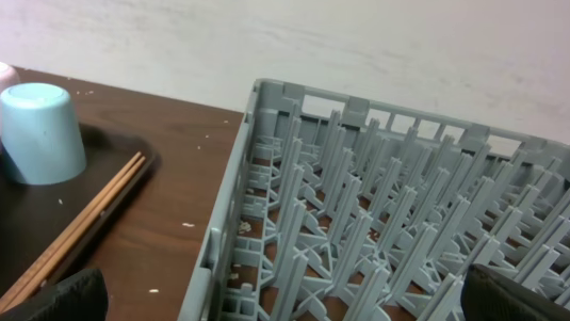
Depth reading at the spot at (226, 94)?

Approximately 59.3cm

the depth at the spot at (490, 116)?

Approximately 59.7cm

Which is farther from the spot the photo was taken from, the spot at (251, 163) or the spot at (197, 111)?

The spot at (197, 111)

